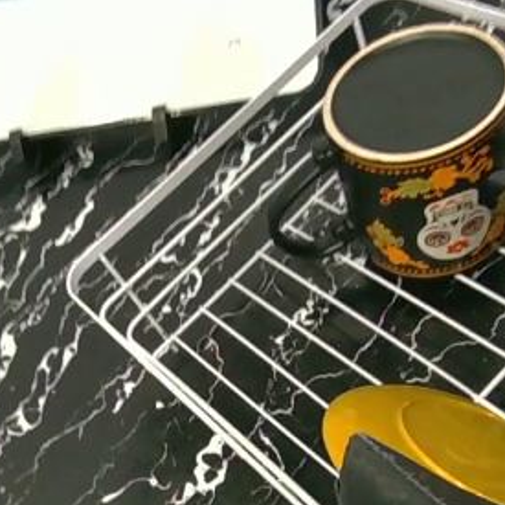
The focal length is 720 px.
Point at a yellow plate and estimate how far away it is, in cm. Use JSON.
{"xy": [452, 436], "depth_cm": 33.9}
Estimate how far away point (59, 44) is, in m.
0.660
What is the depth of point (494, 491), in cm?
31.0
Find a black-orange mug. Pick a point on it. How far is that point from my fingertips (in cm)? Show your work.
Where the fingertips would meet: pixel (151, 450), depth ≈ 14.9 cm
Black-orange mug: pixel (419, 109), depth ≈ 39.0 cm
Forward = object depth − fingertip depth = 39.0 − 14.9 = 24.1 cm
Right of the fingertips ≈ 14.3 cm
Down from the fingertips ≈ -15.4 cm
Straight-line distance = √(forward² + right² + down²) = √(24.1² + 14.3² + (-15.4)²) = 32.0 cm
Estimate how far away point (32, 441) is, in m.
0.545
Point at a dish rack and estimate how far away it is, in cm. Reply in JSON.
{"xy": [313, 331], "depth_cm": 50.3}
